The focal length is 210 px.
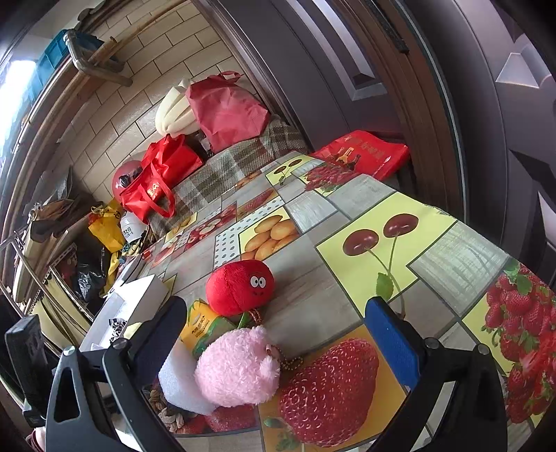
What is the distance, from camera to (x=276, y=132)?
715mm

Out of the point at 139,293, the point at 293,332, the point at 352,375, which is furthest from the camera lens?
the point at 139,293

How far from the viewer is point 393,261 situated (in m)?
0.17

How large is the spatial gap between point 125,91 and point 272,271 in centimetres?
133.9

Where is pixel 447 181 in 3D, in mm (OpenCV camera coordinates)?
(290, -92, 267)

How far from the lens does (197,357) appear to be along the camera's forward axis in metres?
0.17

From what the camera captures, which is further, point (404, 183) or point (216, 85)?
point (216, 85)

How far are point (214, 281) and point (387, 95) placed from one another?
0.60 m

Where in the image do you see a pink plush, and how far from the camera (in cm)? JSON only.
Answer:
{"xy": [238, 368], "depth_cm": 12.2}

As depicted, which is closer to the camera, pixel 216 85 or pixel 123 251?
pixel 216 85

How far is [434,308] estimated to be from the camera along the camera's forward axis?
4.45 inches

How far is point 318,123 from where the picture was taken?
0.73 m

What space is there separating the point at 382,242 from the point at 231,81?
998mm

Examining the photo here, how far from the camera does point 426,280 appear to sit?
5.24 inches

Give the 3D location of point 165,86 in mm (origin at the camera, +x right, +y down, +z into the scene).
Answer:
(-600, -817, 849)

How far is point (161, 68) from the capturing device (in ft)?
2.59

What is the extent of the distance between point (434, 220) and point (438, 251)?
0.04 metres

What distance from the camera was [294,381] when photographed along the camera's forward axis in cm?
13.3
